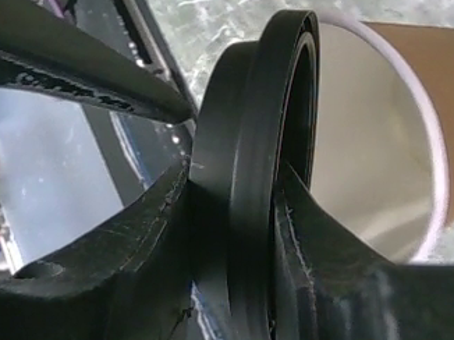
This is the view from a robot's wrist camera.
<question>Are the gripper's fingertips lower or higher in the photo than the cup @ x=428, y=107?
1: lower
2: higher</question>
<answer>1: lower</answer>
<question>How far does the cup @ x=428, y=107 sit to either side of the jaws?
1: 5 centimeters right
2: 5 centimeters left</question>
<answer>1: 5 centimeters right</answer>
